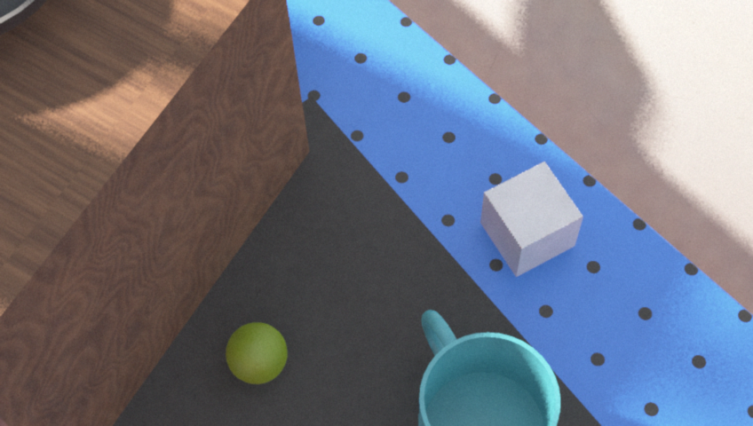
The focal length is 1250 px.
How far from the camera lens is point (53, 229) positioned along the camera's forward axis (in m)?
0.673

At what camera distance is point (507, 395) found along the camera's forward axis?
2.855 ft

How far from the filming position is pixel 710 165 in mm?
1157

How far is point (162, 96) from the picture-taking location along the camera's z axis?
70.8 centimetres

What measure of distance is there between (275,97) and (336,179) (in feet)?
0.407

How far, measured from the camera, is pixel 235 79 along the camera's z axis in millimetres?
773

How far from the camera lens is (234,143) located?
0.822m

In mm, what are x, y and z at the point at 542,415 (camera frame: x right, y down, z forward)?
(115, 140, 862)

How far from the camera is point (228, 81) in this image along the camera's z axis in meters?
0.765

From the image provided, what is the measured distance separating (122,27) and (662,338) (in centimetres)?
43.7

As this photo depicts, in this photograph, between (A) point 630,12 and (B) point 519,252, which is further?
(A) point 630,12

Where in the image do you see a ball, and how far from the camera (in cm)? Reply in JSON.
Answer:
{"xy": [256, 353], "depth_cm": 84.9}

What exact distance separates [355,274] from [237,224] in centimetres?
9.4

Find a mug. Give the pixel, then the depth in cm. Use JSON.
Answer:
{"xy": [485, 381], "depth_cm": 87.5}

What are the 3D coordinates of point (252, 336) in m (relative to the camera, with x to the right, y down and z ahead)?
(-0.085, 0.085, 0.853)

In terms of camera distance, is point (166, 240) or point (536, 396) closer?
point (166, 240)

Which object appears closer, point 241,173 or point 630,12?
point 241,173

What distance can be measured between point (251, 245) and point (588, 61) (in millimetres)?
440

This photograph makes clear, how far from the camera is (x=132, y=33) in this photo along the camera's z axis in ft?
2.389
